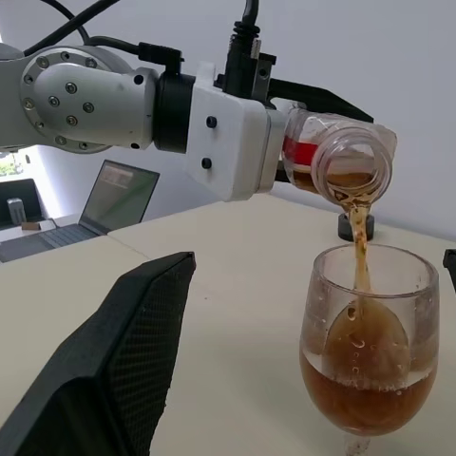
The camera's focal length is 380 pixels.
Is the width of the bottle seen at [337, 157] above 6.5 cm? no
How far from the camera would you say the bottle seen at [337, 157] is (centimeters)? ~16.6 cm
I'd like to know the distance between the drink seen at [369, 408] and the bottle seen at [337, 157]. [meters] ~0.113 m
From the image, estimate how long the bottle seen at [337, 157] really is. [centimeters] ~5.3 cm
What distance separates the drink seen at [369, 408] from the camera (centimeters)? ~16.6 cm
